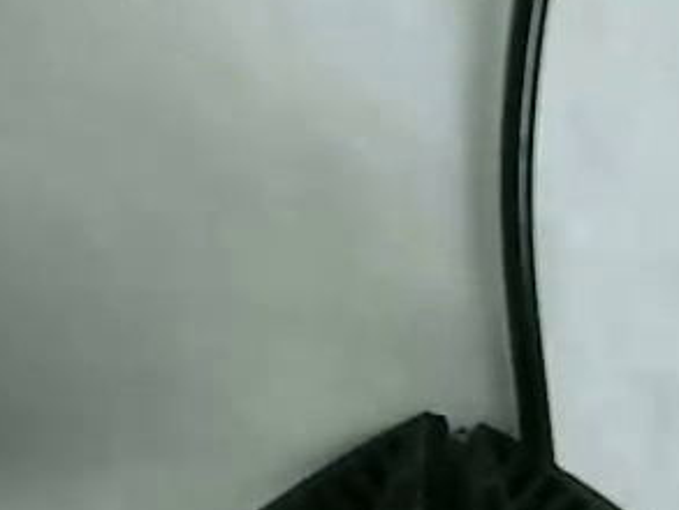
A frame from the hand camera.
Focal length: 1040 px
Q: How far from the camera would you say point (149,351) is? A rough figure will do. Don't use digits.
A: One hundred thirty millimetres
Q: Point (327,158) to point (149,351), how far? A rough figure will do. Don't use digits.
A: Thirty-two millimetres
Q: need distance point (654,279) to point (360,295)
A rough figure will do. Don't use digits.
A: Thirty-six millimetres
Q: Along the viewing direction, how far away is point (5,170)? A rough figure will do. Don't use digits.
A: One hundred twenty-five millimetres
